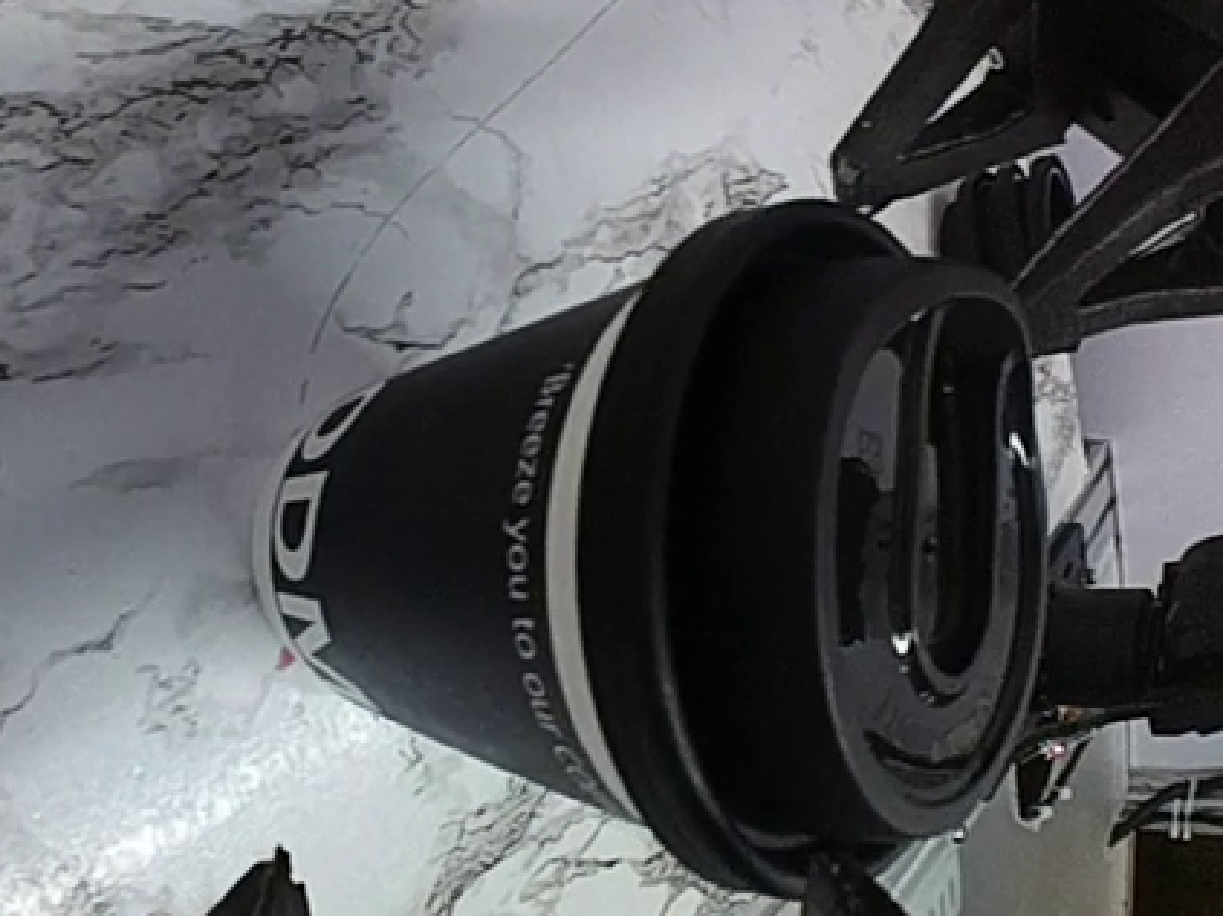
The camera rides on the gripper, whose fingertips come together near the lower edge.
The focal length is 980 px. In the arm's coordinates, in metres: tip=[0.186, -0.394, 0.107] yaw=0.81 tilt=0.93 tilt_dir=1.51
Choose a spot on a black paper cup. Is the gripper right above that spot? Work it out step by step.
Black paper cup: pixel (683, 550)
Spot straight below the gripper: (176, 747)
Offset right in the picture ≈ 0.005 m
Offset up in the picture ≈ 0.039 m
Picture right, in the arm's axes = (cos(yaw), sin(yaw)) = (cos(0.81), sin(0.81)) = (0.689, 0.724)
Picture up, in the arm's axes = (-sin(yaw), cos(yaw)) = (-0.724, 0.689)
Move = offset right × picture right + offset up × picture up = 0.005 × (0.689, 0.724) + 0.039 × (-0.724, 0.689) = (-0.025, 0.030) m
Target = tip + move = (0.186, -0.394) + (-0.025, 0.030) = (0.161, -0.364) m
Distance to move = √((-0.025)² + 0.030²) = 0.039 m
Lined up (within 0.02 m)? 0.039 ≥ 0.02, so no
